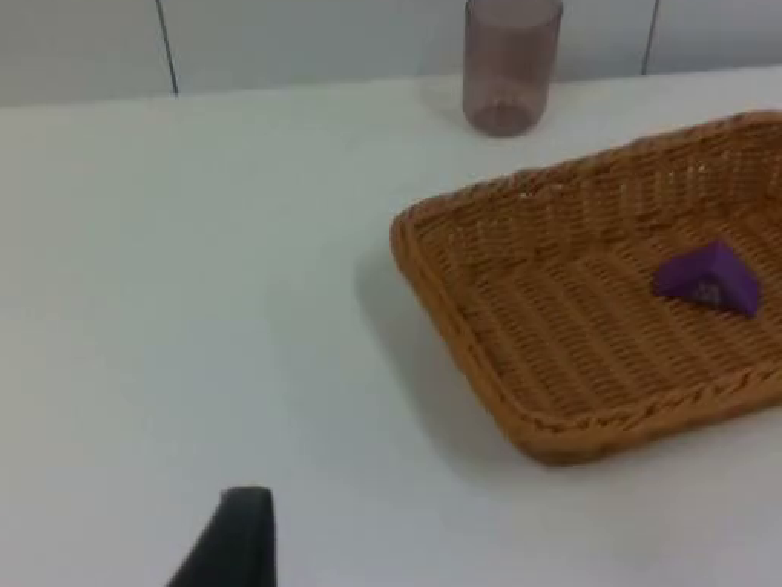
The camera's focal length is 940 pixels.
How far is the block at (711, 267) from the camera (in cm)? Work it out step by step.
Actual span ≈ 4.0 cm
Edge pixels: (703, 305), (718, 241)
Span in pixels = √((718 - 703)² + (305 - 241)²) = 66 px
Distance from the camera = focal length · actual span / span in pixels = 940 · 4.0 / 66 = 57.0 cm
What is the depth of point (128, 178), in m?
0.738
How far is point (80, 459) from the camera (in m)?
0.531
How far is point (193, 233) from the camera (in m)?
0.681
